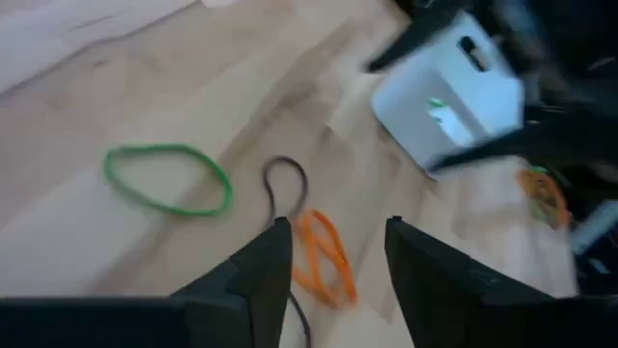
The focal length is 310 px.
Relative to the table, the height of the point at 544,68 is 153 millimeters.
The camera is 184 millimeters above the table.
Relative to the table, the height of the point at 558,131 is 149 millimeters.
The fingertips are 102 millimeters off the table.
